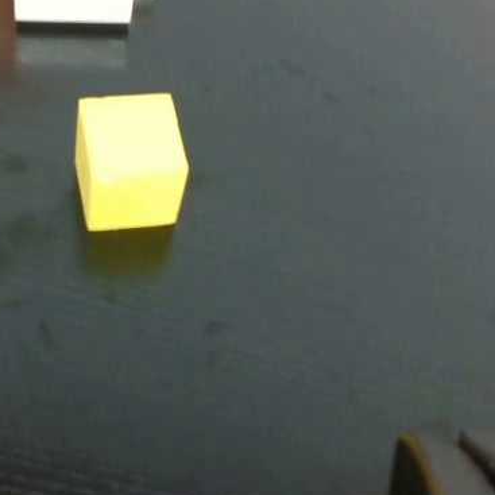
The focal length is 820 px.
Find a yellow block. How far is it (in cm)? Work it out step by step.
Location: (130, 159)
Endpoints: (126, 94), (135, 228)
Apparent span = √((135 − 126)² + (228 − 94)²) = 134 px
Actual span ≈ 5.1 cm
Distance = focal length × actual span / apparent span = 820 × 5.1 / 134 = 31.2 cm
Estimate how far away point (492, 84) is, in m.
0.386
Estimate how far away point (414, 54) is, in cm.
39.0
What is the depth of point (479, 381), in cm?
30.5
